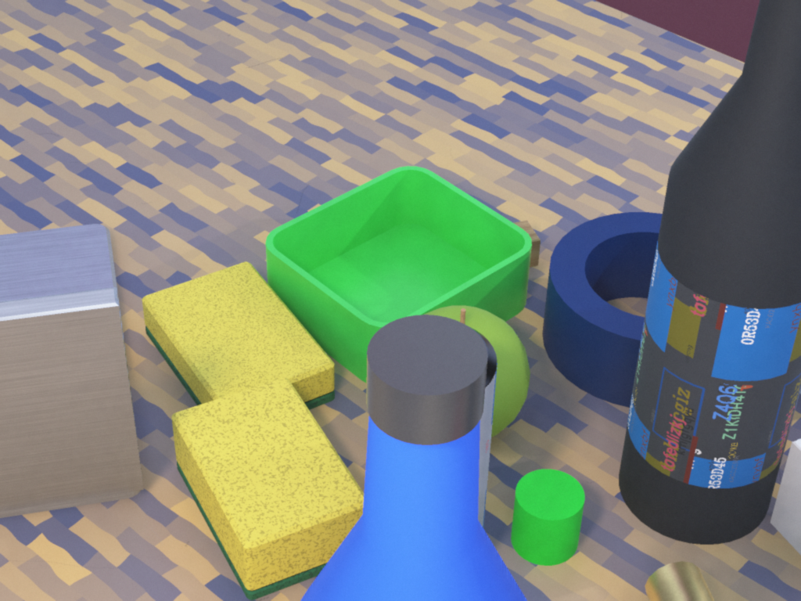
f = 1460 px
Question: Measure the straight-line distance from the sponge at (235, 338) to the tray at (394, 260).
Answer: 13.3 cm

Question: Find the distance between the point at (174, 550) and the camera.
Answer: 70.1 cm

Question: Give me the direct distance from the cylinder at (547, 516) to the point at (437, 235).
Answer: 25.9 cm

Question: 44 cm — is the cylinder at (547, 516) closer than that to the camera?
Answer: no

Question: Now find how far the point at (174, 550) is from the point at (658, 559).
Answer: 23.3 cm

